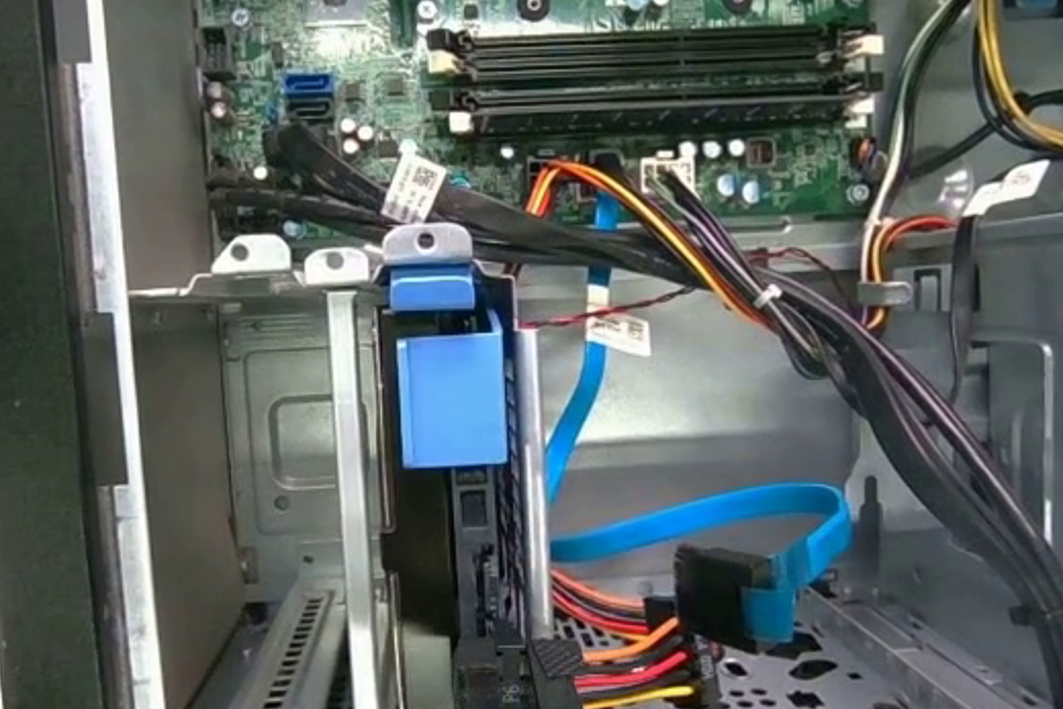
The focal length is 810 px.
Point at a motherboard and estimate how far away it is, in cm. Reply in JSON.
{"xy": [491, 19], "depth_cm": 29.2}
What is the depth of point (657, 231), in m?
0.248
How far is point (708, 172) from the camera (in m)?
0.294
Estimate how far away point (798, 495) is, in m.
0.193
